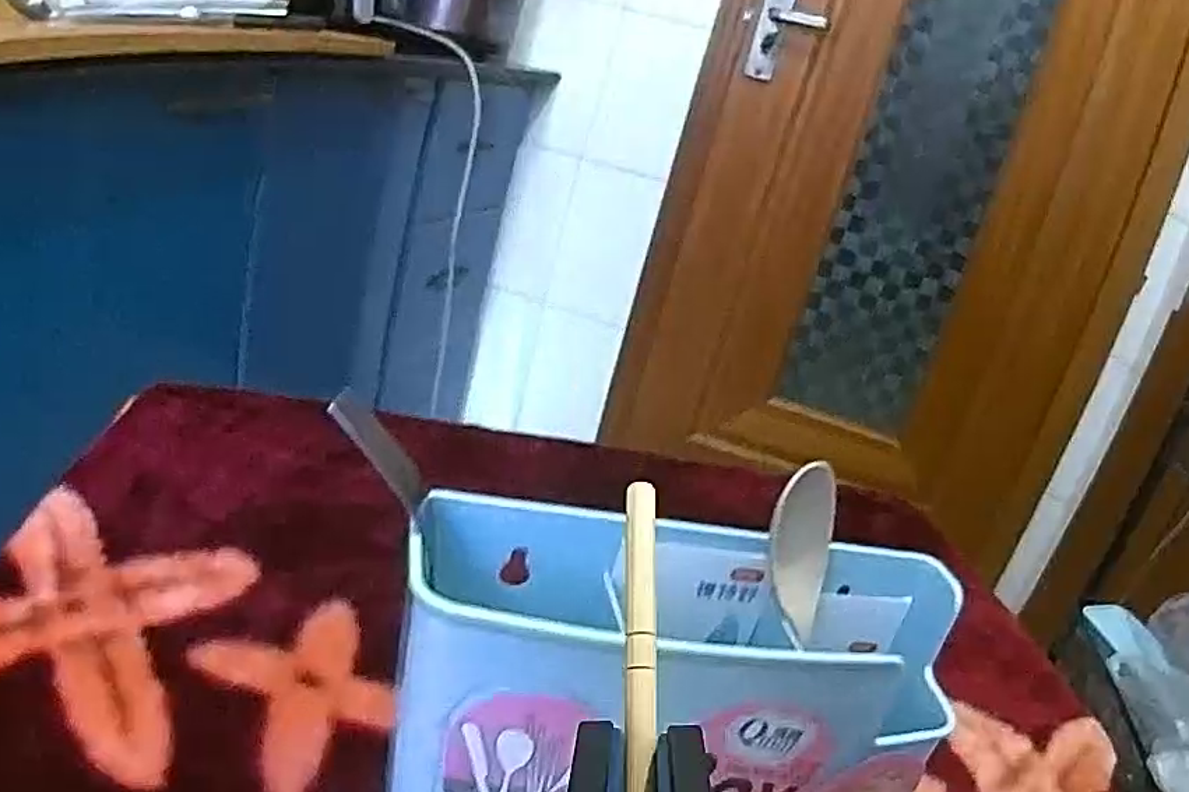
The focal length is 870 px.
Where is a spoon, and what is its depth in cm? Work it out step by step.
Position in the image: (802, 523)
Edge pixels: (785, 617), (815, 460)
Apparent size = sqrt((815 - 785)^2 + (617 - 460)^2) = 160 px
True size ≈ 5.5 cm
Depth = focal length * true size / apparent size = 870 * 5.5 / 160 = 29.9 cm
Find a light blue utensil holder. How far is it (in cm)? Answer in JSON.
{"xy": [818, 743], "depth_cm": 26.1}
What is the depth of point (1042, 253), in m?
1.36
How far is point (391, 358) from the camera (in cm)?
135.1
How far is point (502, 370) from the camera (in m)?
1.73
